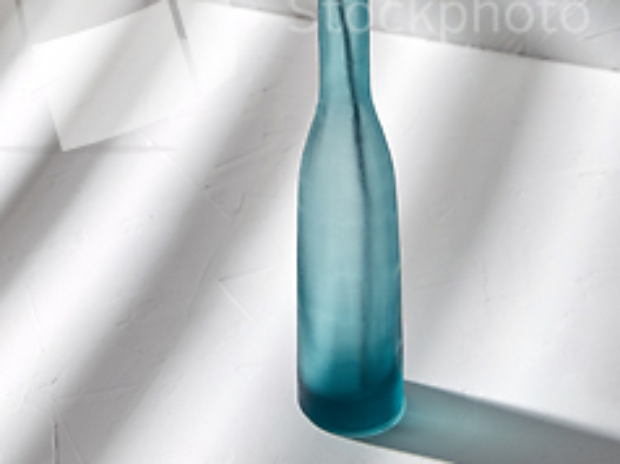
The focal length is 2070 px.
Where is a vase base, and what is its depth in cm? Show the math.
Location: (352, 415)
Endpoints: (300, 407), (402, 418)
Apparent size = √((402 − 300)² + (418 − 407)²) = 103 px
Real size ≈ 6.2 cm
Distance from the camera = focal length × real size / apparent size = 2070 × 6.2 / 103 = 124.6 cm
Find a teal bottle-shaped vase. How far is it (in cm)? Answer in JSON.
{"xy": [350, 238], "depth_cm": 119.8}
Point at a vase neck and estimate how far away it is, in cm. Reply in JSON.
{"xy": [342, 45], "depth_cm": 116.9}
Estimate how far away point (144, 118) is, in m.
1.654
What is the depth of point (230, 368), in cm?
133.9
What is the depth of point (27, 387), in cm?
133.0
